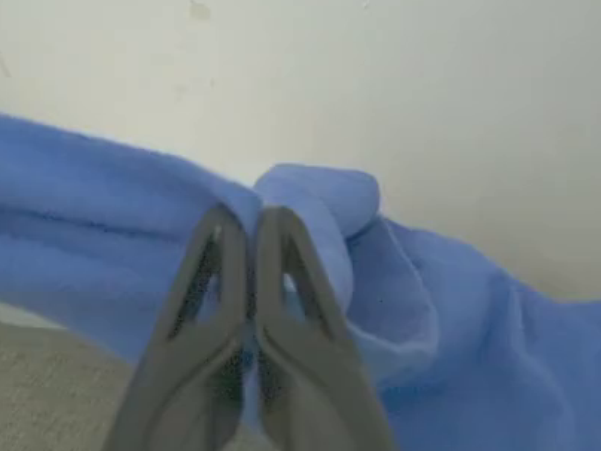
So how far away from us is the spot at pixel (536,246) in this picture (centimeters)?

Close to 34.8 cm.

I want to know how far the spot at pixel (51,438) is from the camera. Measure in centimeters.

I'd estimate 23.8 cm.

How far away does the spot at pixel (460,69) sit from the point where this was shot (centimeters)?

That's 28.4 cm.

How long would a straight line from the spot at pixel (194,93) to the spot at pixel (51,438) be (centimeters)?

roughly 15.8 cm

I want to know how far the spot at pixel (150,26) is from the camera. Measure in centimeters.

Roughly 30.1 cm from the viewpoint.

Could you estimate how far the spot at pixel (563,158) is from the camera (centimeters)?

About 30.6 cm.

What's the spatial distance between the spot at pixel (460,69) and the spot at pixel (563,158) (centimeters)?

Approximately 6.0 cm.

